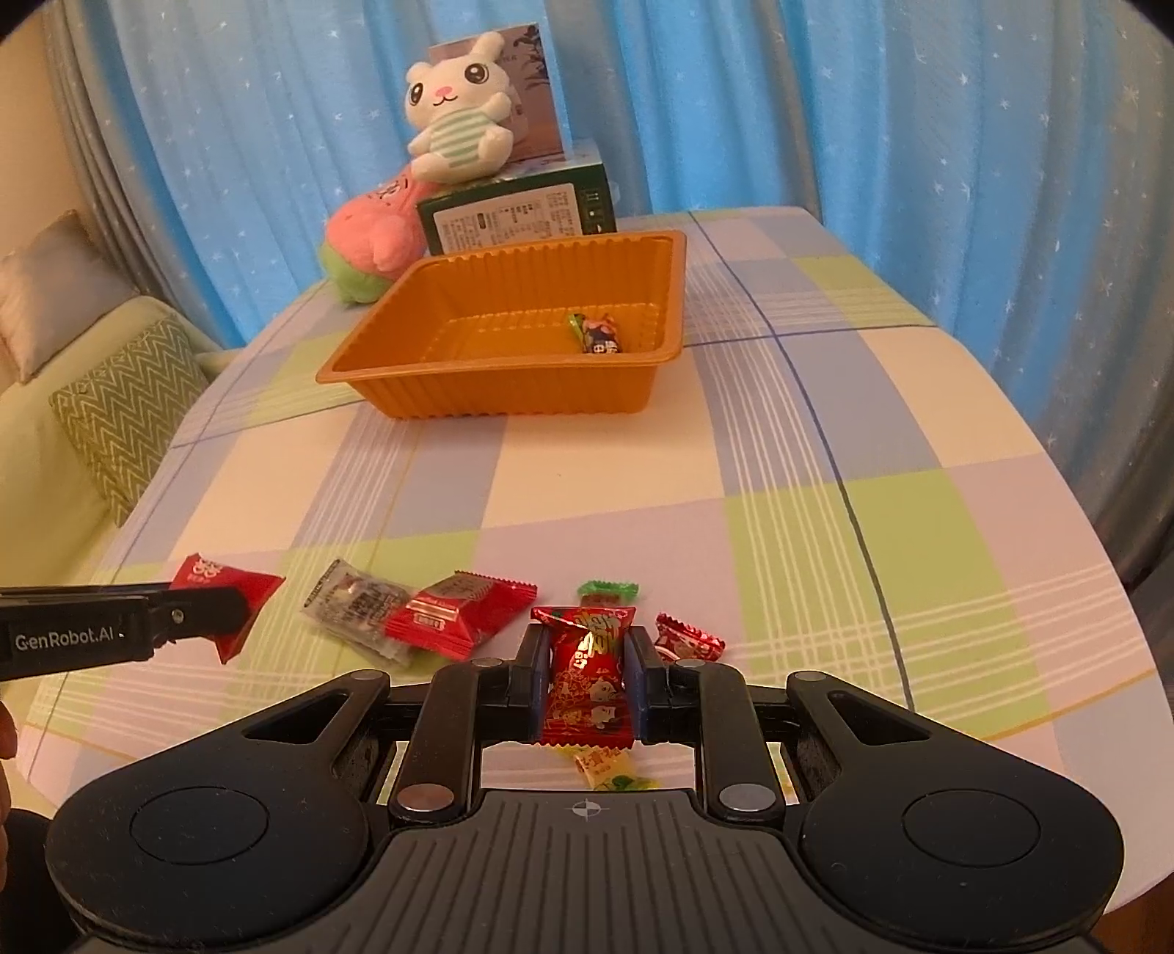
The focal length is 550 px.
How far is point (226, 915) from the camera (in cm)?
3.2
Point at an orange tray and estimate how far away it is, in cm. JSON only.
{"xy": [470, 332], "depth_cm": 50.6}
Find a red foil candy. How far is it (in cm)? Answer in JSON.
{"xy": [679, 637], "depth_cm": 24.0}
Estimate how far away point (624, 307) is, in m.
0.485
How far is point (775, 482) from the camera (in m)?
0.314
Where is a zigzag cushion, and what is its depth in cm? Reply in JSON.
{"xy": [119, 415], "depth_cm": 90.0}
